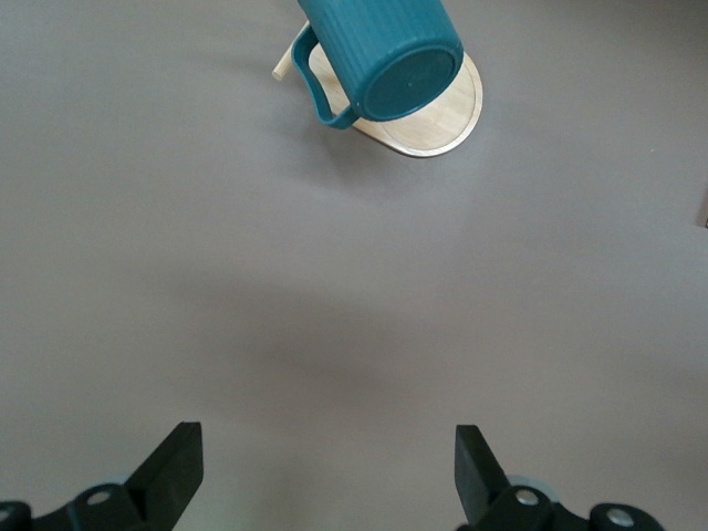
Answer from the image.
How far do the arm's fingertips sit from the cup @ (382, 54), in mm? Leave out the unit. 194
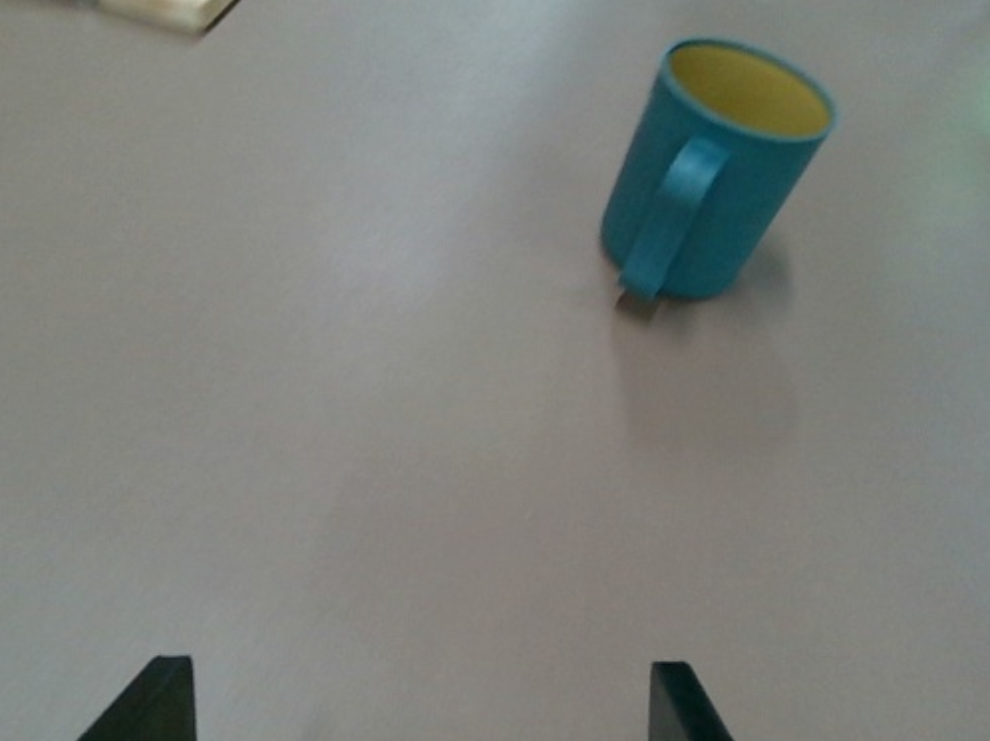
How far do the arm's fingertips sit from the cup, in mm? Leave out the unit. 247
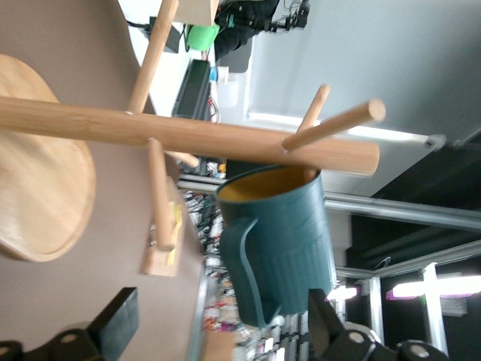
How far do the arm's fingertips sit from the cup, in mm? Leave out the unit. 56
